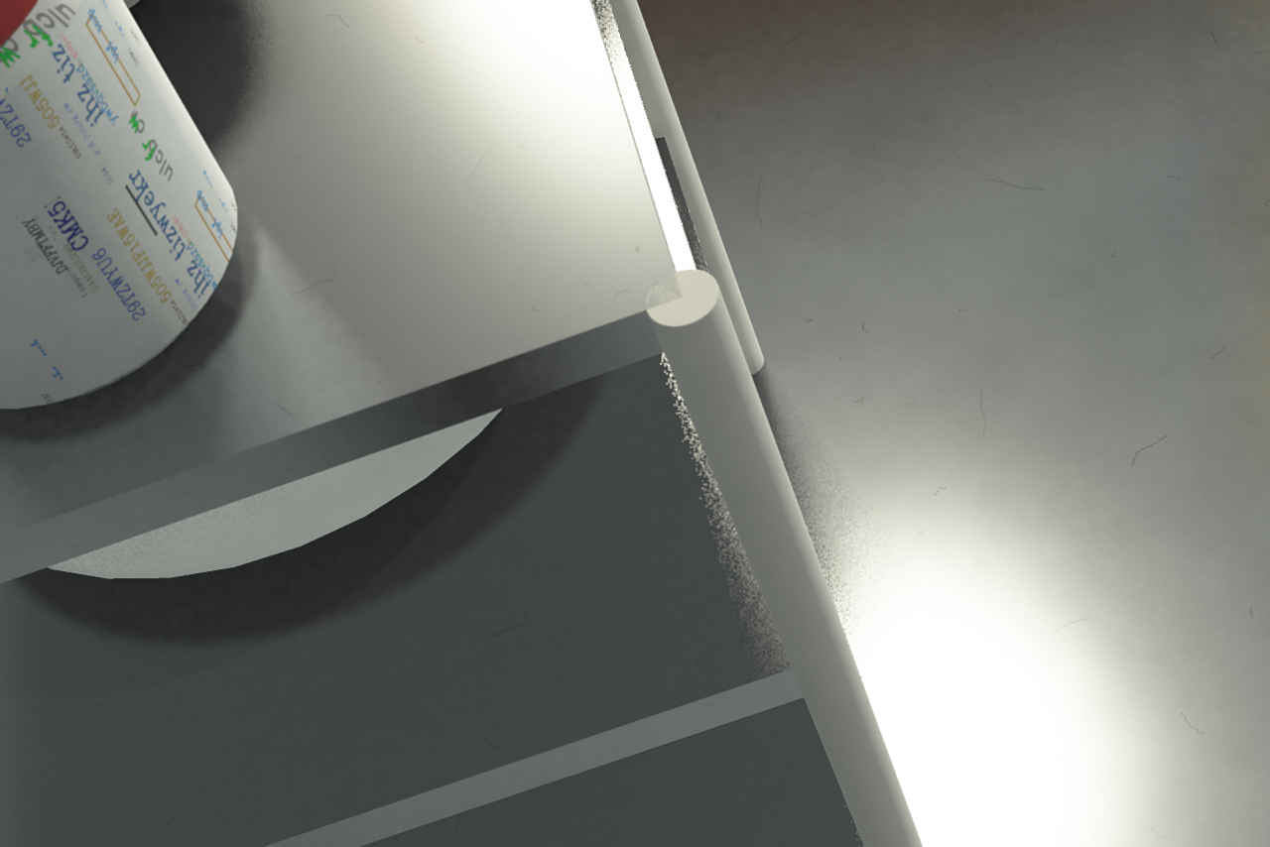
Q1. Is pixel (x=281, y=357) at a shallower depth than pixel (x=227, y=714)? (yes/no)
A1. Yes

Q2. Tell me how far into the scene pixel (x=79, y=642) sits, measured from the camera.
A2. 24.8 inches

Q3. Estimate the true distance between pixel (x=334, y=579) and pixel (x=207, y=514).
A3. 1.7 inches

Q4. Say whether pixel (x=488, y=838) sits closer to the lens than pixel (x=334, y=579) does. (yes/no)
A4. No

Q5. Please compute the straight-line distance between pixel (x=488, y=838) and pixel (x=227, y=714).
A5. 5.6 inches

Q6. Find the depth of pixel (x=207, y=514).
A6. 24.9 inches

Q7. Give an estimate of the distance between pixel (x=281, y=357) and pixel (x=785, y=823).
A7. 10.9 inches

